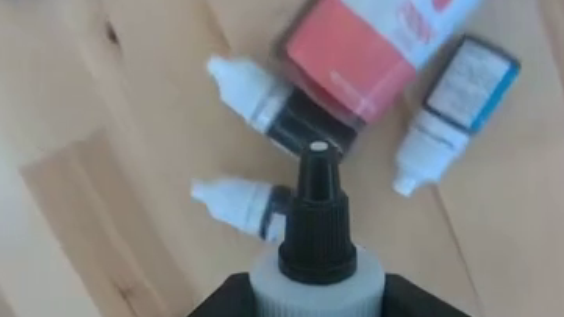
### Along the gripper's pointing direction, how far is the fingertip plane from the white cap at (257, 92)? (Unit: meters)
Around 0.055 meters

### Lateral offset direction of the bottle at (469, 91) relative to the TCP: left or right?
Right

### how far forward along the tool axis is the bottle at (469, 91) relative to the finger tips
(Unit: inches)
Around 1.8 inches

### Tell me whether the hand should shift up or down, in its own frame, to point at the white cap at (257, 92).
Up

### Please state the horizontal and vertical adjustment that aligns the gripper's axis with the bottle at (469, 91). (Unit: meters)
Right: 0.045 meters, then up: 0.037 meters

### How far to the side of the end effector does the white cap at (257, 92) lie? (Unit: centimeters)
Left: 1.4 centimeters

